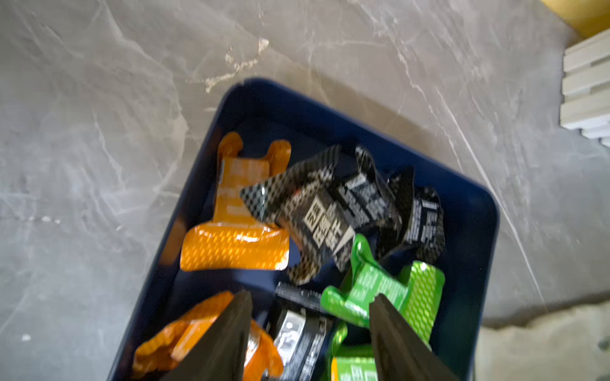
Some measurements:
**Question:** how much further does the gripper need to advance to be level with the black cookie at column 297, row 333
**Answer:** Roughly 2.4 cm.

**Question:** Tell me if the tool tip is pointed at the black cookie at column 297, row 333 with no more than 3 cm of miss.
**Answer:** Nope.

